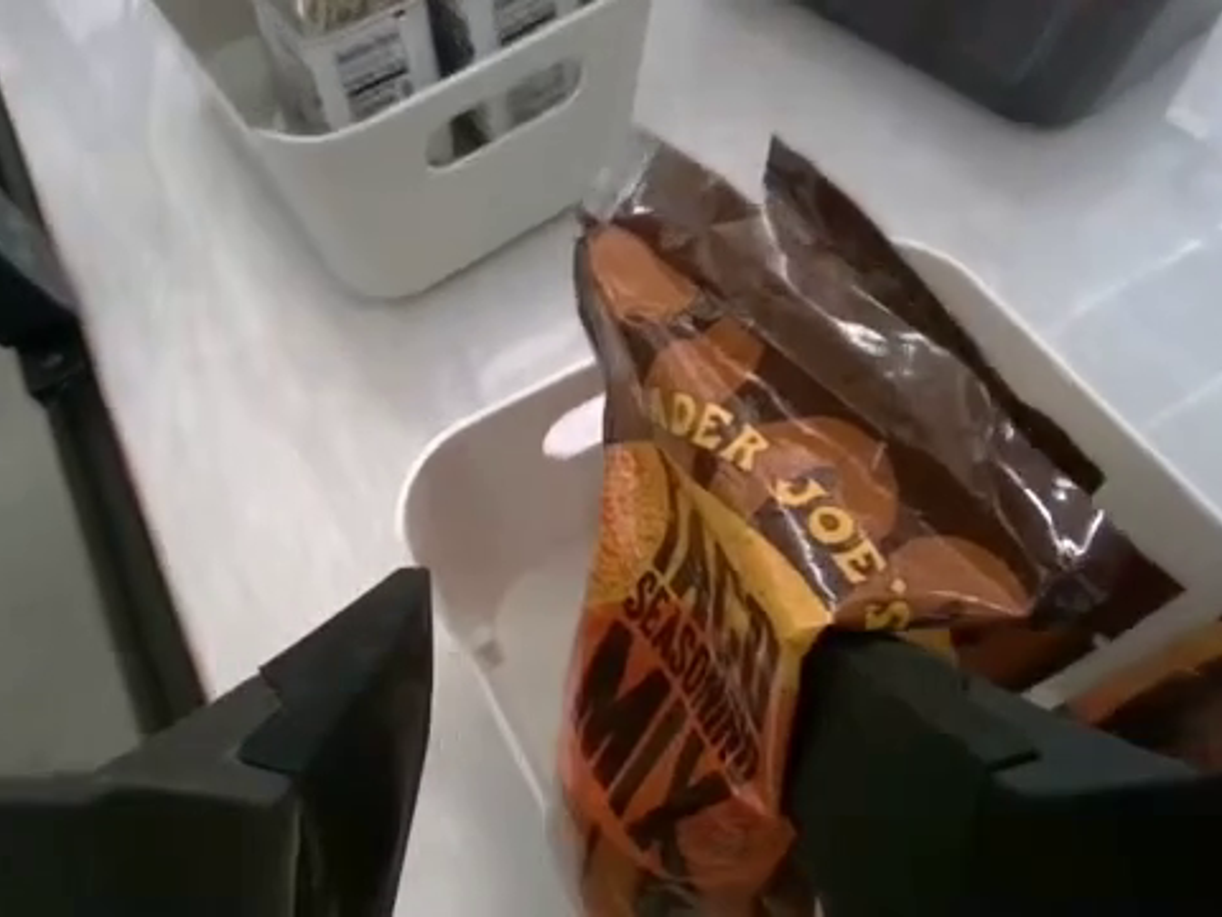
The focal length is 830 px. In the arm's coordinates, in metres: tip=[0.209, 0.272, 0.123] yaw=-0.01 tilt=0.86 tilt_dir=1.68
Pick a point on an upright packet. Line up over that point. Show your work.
Upright packet: at (706, 689)
Spot straight below the gripper: (591, 602)
Error right in the picture ≈ 0.013 m
Error up in the picture ≈ -0.015 m
Picture right, in the arm's axes = (cos(yaw), sin(yaw)) = (cos(-0.01), sin(-0.01)) = (1.000, -0.010)
Picture up, in the arm's axes = (-sin(yaw), cos(yaw)) = (0.010, 1.000)
Move = error right · picture right + error up · picture up = 0.013 · (1.000, -0.010) + (-0.015) · (0.010, 1.000) = (0.013, -0.015) m
New position = tip + move = (0.209, 0.272) + (0.013, -0.015) = (0.222, 0.257) m
Length of the move = √(0.013² + (-0.015)²) = 0.01985 m
Lined up before moving (within 0.02 m)? 0.01985 < 0.02, so yes
